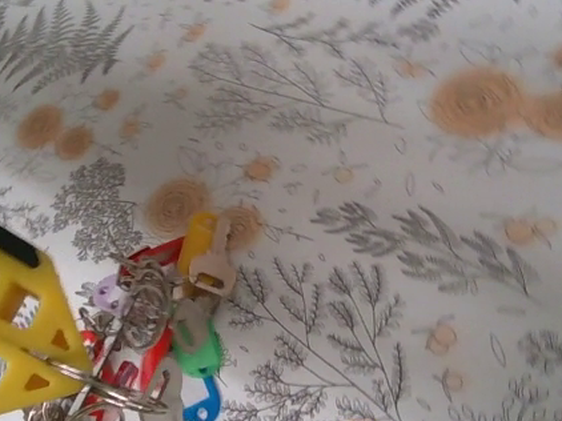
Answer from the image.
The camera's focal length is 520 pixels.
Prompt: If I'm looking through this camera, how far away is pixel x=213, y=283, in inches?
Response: 9.9

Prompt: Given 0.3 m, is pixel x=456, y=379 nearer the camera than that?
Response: Yes

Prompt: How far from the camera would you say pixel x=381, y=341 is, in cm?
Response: 23.9

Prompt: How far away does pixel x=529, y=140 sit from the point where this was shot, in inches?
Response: 10.7

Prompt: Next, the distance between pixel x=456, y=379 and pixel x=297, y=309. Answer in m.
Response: 0.077

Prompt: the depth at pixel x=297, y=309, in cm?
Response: 25.6

